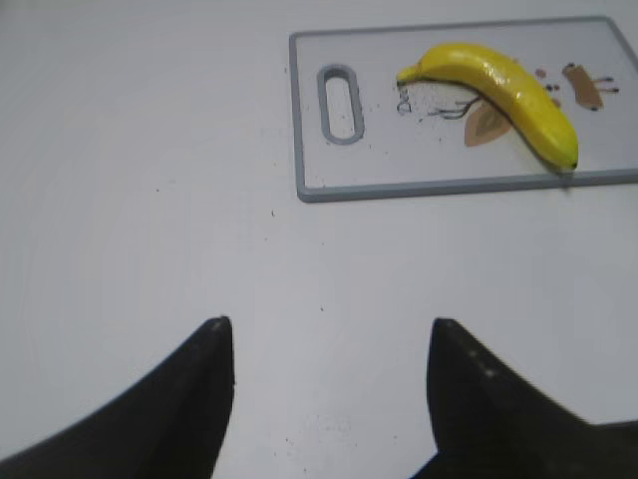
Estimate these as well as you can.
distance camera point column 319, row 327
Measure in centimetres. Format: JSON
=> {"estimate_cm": 36.4}
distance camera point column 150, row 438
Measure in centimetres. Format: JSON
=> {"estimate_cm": 6.9}
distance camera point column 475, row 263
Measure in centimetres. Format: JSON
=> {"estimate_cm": 39.1}
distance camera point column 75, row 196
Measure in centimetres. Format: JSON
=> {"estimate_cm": 43.2}
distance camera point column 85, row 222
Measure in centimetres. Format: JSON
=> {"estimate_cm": 41.8}
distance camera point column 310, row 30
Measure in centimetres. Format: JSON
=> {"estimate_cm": 55.0}
